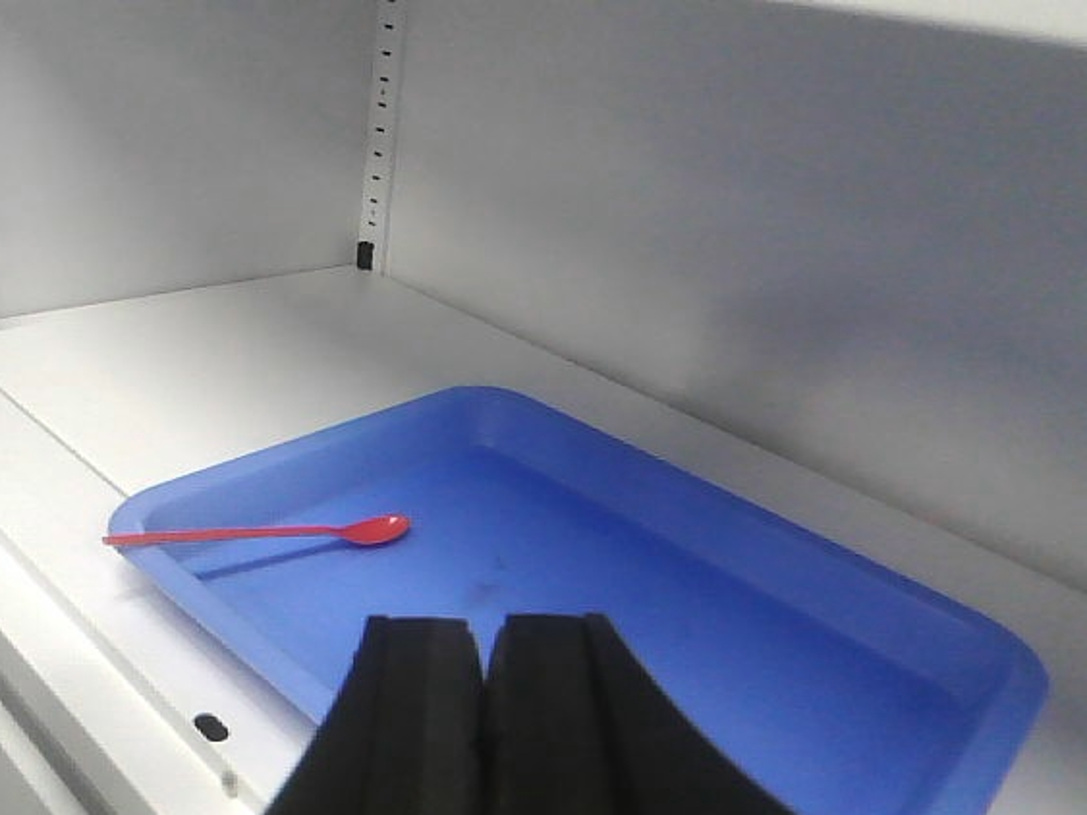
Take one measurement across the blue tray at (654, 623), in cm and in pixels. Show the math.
True size ≈ 36.0 cm
Edges: (163, 484), (1025, 729)
Size in the image = √((1025 - 163)² + (729 - 484)²) = 896 px
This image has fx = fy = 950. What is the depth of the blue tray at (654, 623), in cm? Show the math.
Distance from the camera = focal length · true size / size in the image = 950 · 36.0 / 896 = 38.2 cm
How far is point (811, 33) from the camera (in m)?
0.55
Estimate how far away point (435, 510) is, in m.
0.49
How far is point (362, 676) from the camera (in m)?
0.10
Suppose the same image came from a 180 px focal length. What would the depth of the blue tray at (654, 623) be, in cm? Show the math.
Distance from the camera = focal length · true size / size in the image = 180 · 36.0 / 896 = 7.2 cm
